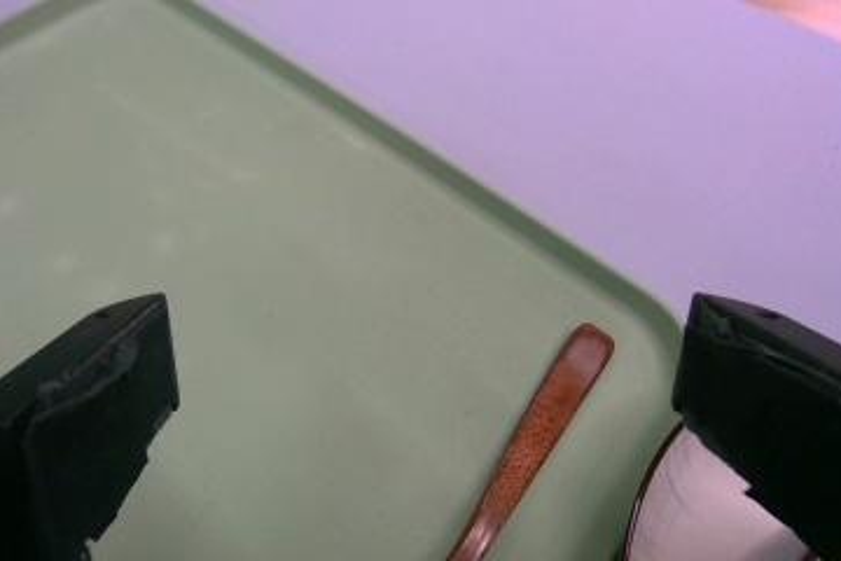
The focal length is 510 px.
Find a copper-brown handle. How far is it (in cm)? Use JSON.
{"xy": [585, 354], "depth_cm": 19.3}
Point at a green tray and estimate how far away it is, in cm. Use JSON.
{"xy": [124, 160], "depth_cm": 24.2}
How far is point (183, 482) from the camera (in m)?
0.174
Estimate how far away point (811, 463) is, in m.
0.066
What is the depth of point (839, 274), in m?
0.221
